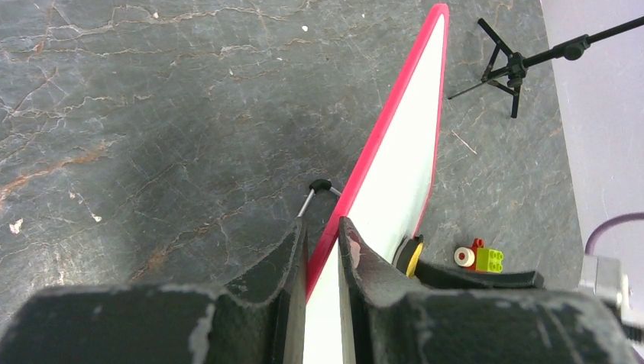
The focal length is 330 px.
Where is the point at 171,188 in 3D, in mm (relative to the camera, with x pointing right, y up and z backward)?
(-134, -5, -295)

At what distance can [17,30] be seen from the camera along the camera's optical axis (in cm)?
24.9

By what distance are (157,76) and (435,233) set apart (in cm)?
39.5

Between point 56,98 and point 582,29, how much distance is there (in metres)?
0.92

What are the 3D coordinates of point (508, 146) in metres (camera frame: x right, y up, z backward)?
(0.340, 0.064, -0.595)

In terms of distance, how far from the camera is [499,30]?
61.3 cm

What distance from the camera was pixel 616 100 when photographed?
0.67 meters

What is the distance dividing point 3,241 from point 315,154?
10.65 inches

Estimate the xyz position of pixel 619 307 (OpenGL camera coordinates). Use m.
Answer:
(0.194, -0.082, -0.211)

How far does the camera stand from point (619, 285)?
0.22 meters

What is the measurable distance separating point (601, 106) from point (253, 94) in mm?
756

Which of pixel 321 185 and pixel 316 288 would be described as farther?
pixel 321 185

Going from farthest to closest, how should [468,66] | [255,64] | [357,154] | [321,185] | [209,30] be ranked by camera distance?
[468,66] → [357,154] → [321,185] → [255,64] → [209,30]

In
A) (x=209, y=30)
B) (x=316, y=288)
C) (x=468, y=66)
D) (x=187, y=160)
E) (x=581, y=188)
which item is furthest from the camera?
(x=581, y=188)

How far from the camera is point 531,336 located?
0.03 meters

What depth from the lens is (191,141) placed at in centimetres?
30.7

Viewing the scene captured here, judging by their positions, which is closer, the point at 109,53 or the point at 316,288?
the point at 316,288

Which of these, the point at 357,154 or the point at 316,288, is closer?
the point at 316,288

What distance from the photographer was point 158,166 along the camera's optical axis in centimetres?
29.1

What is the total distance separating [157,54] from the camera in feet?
0.98

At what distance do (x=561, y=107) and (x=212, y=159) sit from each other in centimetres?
77.4

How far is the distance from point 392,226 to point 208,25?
26.0cm

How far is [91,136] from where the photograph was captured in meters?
0.27
